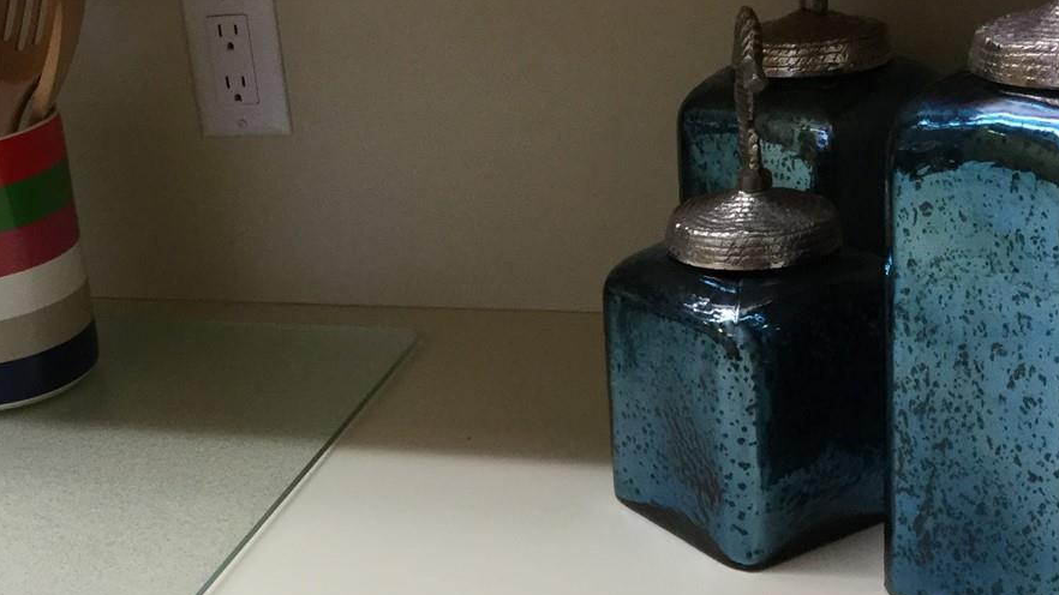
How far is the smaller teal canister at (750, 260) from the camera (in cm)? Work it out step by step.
Endpoints: (743, 8), (757, 571)
Physical size ≈ 29.0 cm
Size in the image = √((757 - 743)² + (571 - 8)²) = 563 px
Focal length ≈ 1720 px
Depth = focal length × physical size / size in the image = 1720 × 29.0 / 563 = 88.6 cm
